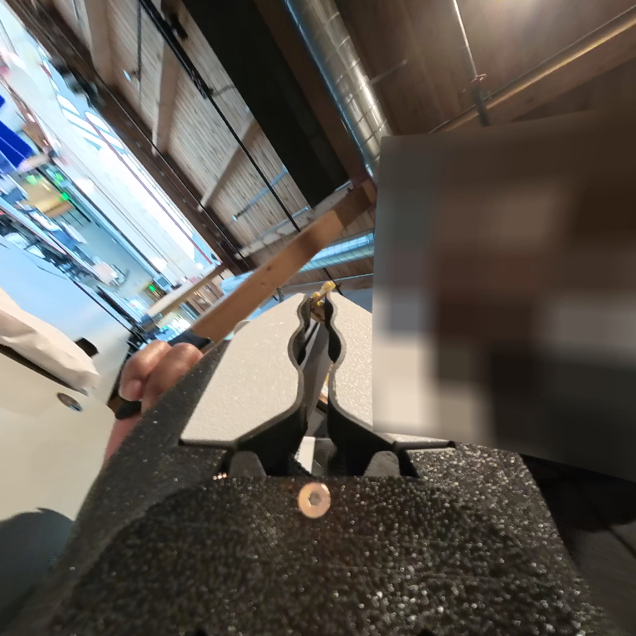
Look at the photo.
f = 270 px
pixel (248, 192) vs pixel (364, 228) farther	pixel (248, 192)
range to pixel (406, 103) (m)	2.16
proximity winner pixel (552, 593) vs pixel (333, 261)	pixel (552, 593)
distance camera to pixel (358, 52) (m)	2.12
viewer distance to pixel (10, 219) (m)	3.40
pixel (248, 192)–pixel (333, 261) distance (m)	2.52
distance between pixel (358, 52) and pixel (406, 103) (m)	0.54
